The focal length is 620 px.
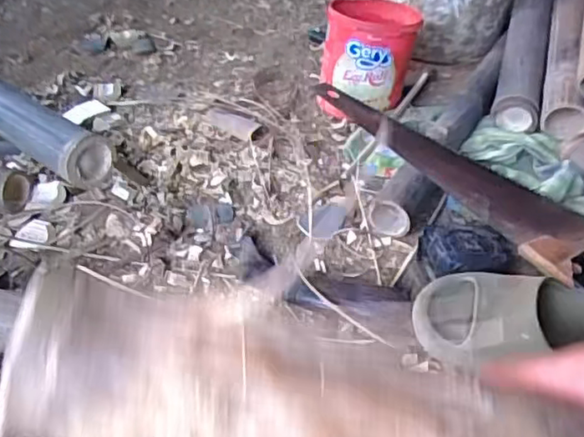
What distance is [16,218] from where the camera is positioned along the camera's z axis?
725 millimetres

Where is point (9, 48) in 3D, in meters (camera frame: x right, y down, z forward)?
(-0.525, -0.316, 1.125)

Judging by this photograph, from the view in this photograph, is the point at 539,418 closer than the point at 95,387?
No

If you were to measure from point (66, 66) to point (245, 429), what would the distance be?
101.6 cm

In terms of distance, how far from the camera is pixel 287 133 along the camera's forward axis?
2.912ft

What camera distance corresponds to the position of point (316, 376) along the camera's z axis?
0.22m

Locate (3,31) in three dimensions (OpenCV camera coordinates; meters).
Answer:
(-0.563, -0.367, 1.184)

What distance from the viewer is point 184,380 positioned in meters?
0.21

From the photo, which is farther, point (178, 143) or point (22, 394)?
point (178, 143)

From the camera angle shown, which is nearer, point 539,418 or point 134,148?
point 539,418

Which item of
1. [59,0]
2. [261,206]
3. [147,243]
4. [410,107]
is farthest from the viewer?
[59,0]

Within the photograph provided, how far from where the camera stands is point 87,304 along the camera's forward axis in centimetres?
21.6

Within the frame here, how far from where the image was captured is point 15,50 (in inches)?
44.19

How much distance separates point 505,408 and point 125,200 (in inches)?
23.38

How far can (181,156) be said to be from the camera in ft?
2.74

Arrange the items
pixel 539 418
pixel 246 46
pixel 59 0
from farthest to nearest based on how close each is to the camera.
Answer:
pixel 59 0 → pixel 246 46 → pixel 539 418

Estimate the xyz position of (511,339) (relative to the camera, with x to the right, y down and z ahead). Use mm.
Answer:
(198, 110, 568)

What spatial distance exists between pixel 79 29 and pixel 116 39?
0.305ft

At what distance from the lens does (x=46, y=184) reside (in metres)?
0.76

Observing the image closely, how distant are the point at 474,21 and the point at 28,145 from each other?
30.57 inches

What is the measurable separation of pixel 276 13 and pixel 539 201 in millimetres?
748

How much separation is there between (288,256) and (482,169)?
0.28 m

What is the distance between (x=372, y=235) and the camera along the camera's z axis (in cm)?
73.1
